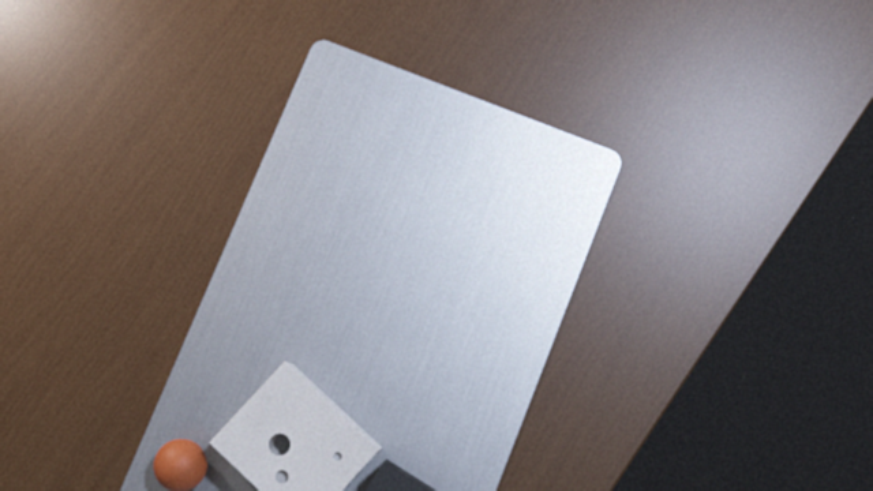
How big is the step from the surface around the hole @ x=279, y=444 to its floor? Approx. 2.6 centimeters.
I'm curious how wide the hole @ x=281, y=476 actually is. Approx. 1.0 centimeters.
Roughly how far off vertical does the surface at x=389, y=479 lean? Approx. 90 degrees.
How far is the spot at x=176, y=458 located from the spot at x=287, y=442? Approx. 8.2 centimeters.
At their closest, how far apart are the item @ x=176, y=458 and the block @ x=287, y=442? Approx. 1.2 centimeters.
